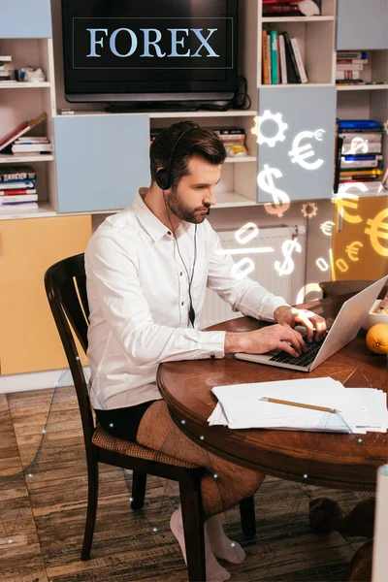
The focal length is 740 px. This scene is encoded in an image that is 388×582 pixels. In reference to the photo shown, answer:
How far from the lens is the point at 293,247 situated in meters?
3.75

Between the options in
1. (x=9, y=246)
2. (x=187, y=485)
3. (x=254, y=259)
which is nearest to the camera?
(x=187, y=485)

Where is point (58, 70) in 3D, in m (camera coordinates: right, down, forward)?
(-0.59, -0.95, 3.20)

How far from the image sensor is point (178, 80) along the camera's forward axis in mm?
3234

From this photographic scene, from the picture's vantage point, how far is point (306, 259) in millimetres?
3846

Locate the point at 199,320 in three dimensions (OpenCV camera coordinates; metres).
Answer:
(0.01, 0.08, 1.98)

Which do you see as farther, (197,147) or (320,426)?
(197,147)

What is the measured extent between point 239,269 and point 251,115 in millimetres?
742

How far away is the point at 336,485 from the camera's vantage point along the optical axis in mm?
1138

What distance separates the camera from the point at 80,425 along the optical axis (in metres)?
2.05

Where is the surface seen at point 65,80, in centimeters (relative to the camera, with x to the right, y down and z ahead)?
(-54, -88, 308)

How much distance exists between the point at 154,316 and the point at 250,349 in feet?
1.05

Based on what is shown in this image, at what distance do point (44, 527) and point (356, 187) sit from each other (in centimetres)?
223

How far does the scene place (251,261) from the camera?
3.62 metres

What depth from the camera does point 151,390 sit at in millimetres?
1749

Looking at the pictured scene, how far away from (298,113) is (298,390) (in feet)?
7.08

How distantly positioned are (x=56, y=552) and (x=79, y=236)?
144 cm

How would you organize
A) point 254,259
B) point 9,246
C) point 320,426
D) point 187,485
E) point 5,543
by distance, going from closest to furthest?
point 320,426, point 187,485, point 5,543, point 9,246, point 254,259

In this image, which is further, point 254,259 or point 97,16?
point 254,259

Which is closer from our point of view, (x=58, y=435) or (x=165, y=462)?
(x=165, y=462)

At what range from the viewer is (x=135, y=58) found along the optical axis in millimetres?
3148

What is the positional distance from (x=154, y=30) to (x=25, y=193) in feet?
2.89

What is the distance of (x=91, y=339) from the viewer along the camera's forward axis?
1.83 meters
